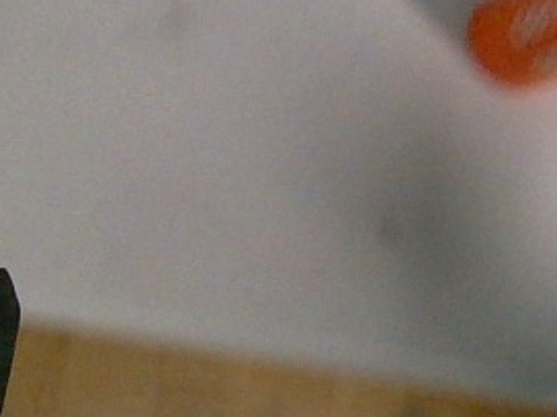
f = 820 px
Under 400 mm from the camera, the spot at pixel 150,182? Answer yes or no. yes
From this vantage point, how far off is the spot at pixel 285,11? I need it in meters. approximately 0.335 m
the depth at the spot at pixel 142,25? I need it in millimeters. approximately 307 mm
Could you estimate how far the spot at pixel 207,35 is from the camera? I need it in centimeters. approximately 31.9 cm
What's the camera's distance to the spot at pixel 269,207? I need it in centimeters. approximately 32.1 cm
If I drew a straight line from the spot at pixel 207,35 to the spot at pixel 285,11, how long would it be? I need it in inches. approximately 1.5 in
